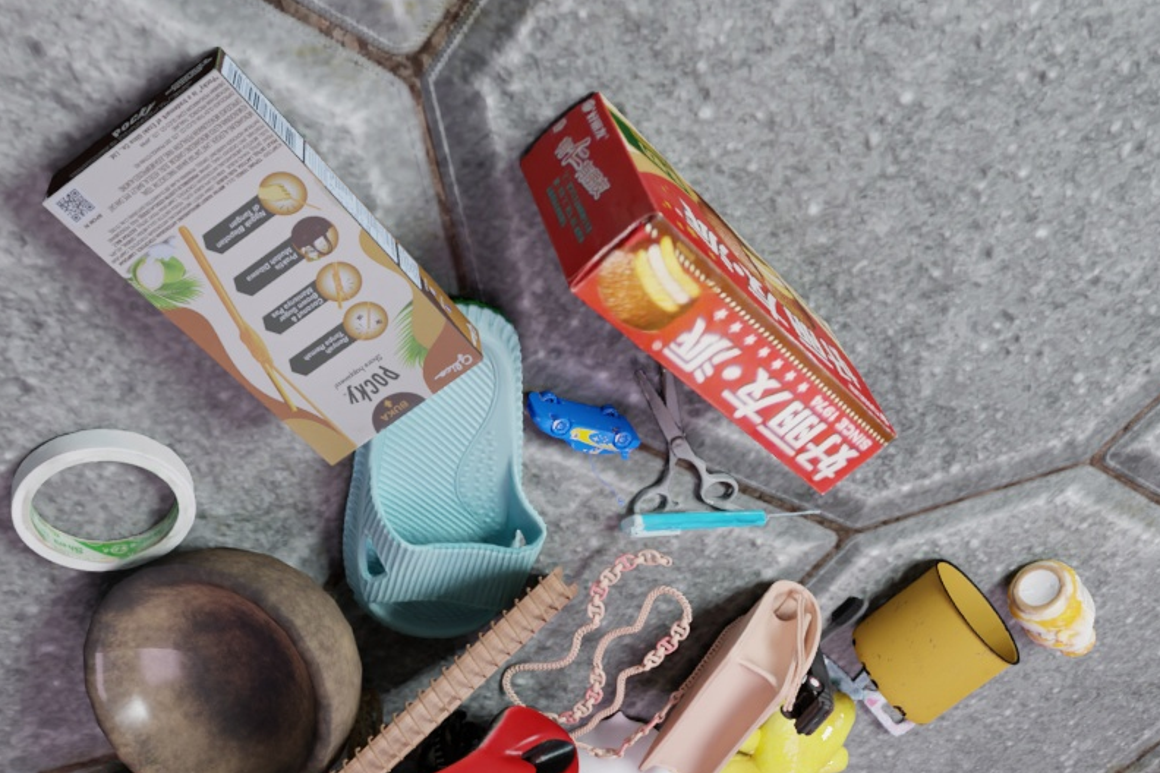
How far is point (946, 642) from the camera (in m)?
1.02
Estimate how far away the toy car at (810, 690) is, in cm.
104.2
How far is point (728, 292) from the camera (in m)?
0.70
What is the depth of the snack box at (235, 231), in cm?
65.5
